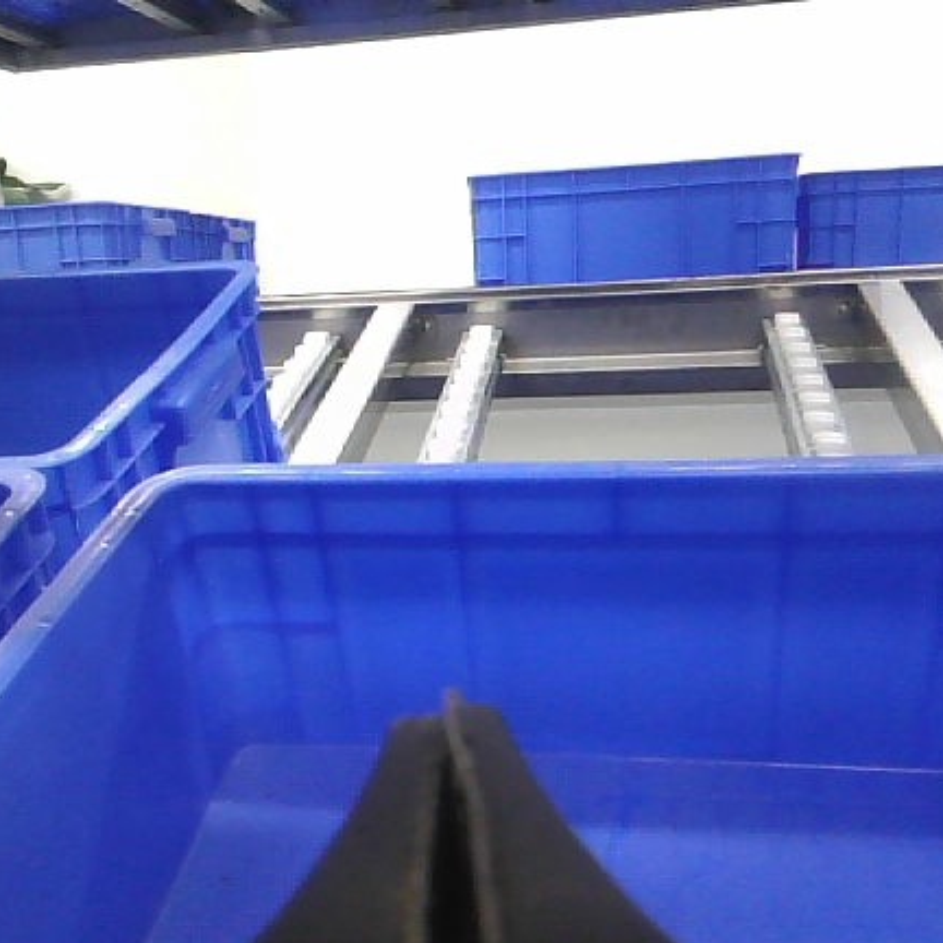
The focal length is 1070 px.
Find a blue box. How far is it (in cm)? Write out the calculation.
Location: (701, 217)
Endpoints: (473, 233), (796, 211)
Apparent span = √((796 − 473)² + (233 − 211)²) = 324 px
True span ≈ 42.4 cm
Distance = focal length × true span / apparent span = 1070 × 42.4 / 324 = 140.0 cm
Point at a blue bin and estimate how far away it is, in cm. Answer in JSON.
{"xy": [813, 693], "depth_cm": 49.0}
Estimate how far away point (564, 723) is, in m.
0.521
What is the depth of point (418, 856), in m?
0.085
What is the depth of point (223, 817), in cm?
51.8
